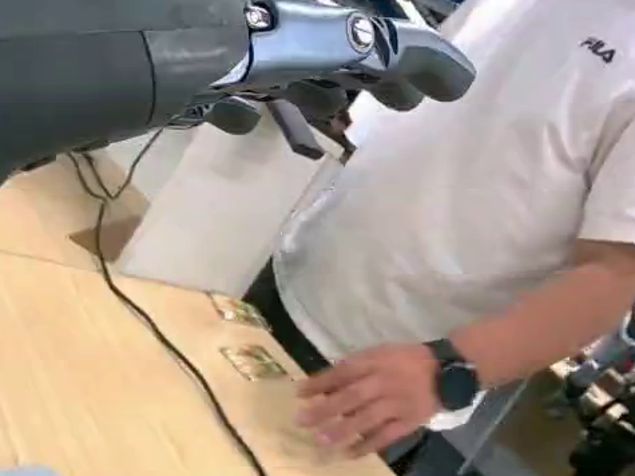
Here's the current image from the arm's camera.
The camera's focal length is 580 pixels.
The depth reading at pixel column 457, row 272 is twenty-eight inches.
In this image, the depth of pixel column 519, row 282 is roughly twenty-seven inches.
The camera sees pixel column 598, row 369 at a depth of seventy-nine inches.
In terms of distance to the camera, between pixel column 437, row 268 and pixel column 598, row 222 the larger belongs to pixel column 437, row 268.
